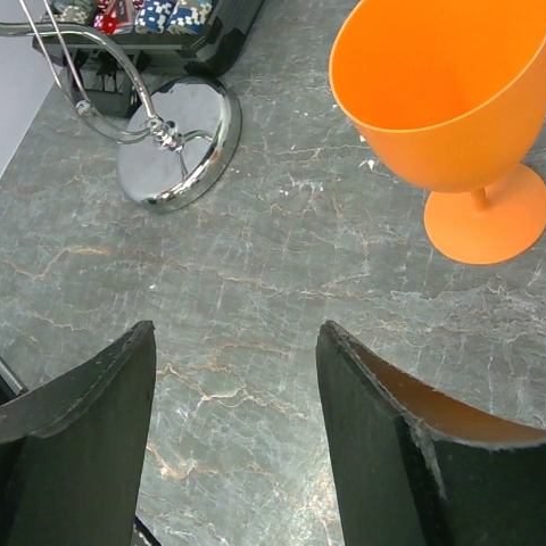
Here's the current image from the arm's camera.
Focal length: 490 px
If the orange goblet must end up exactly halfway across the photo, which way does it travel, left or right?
Left.
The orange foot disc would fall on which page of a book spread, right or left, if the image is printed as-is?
Right.
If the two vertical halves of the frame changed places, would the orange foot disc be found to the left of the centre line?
Yes.
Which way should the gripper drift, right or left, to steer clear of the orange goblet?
Left.
